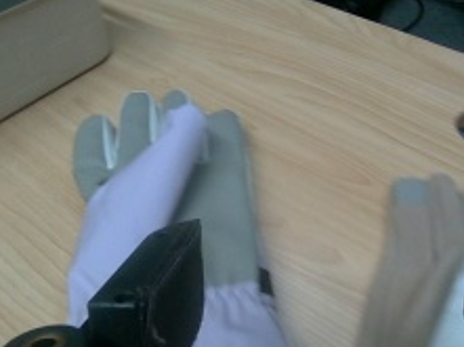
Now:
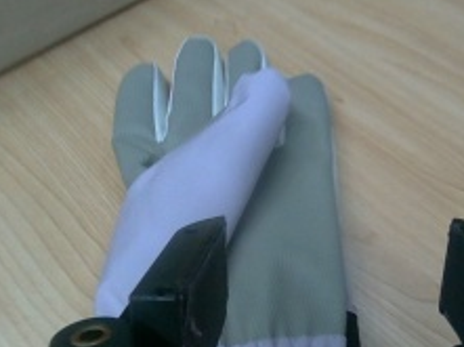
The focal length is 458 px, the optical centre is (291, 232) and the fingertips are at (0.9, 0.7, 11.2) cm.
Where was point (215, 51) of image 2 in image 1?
[150, 101]
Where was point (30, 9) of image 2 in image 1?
out of view
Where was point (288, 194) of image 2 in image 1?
[211, 195]
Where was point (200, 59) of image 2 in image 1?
[138, 108]
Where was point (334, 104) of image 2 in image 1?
[249, 130]
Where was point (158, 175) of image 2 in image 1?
[109, 190]
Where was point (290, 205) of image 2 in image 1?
[213, 202]
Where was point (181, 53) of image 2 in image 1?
[123, 105]
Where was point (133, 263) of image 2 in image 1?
[96, 254]
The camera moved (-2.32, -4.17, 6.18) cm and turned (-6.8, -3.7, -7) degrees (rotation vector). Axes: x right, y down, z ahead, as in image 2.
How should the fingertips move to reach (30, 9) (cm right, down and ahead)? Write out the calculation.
Match in image 1: out of view, so can't triangulate
Estimated depth ~ 26.5 cm
Right of the camera ~ -15.2 cm
Down from the camera ~ -13.1 cm
Offset = (right, down, depth) - fingertips = (-15.2, -13.1, 26.5) - (0.9, 0.7, 11.2) = (-16.1, -13.8, 15.3) cm
Would the fingertips close on that exact spot? no
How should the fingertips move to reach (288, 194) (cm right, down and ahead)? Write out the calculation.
Match in image 1: (211, 195)
Lens distortion: small
Corrected for the turn = (211, 195) rotated by (6.8, 3.7, 7) degrees = (248, 132)
Parallax in y = 132 - 194 = -62 px
Pixels from centre = 132 - 232 = -100 px
Depth = (focal length * move down - pixels from centre * move ahead) / parallax = (458 * (-4.17) - (-100) * 6.18) / (-62) = (-1909.86 - (-618)) / (-62) = -1291.86 / (-62) = 20.8 cm
Right of the camera = (x - centre x) * depth / focal length = (288 - 291) * 20.8 / 458 = -0.1 cm
Down from the camera = (y - centre y) * depth / focal length = (194 - 232) * 20.8 / 458 = -1.7 cm
Offset = (right, down, depth) - fingertips = (-0.1, -1.7, 20.8) - (0.9, 0.7, 11.2) = (-1.0, -2.4, 9.6) cm
Would the fingertips close on that exact spot? no
